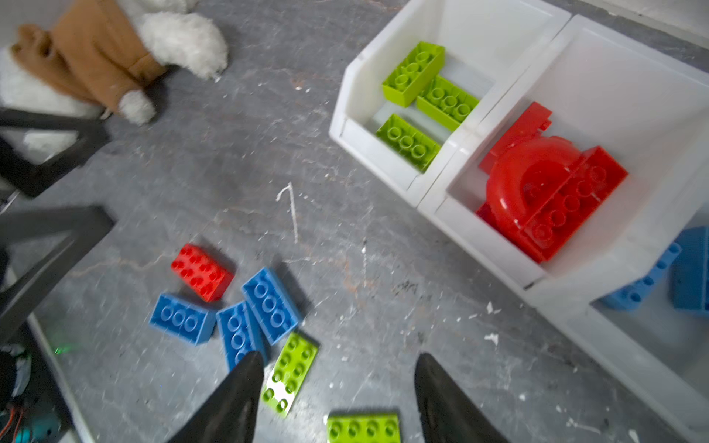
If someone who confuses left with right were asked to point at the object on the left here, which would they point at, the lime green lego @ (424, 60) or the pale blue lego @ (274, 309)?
the lime green lego
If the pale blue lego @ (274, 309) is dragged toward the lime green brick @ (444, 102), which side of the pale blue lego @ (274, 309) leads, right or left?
right
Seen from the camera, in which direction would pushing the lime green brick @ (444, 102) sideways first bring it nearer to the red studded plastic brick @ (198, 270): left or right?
left
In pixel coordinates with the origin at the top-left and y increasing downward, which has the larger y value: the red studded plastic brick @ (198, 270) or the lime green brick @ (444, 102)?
the red studded plastic brick
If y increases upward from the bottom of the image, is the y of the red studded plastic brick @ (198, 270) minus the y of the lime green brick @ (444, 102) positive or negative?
negative
